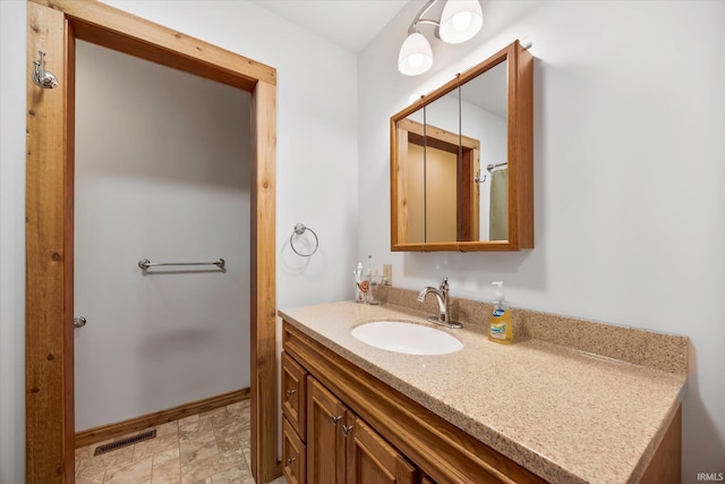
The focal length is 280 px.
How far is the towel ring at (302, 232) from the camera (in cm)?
155.3
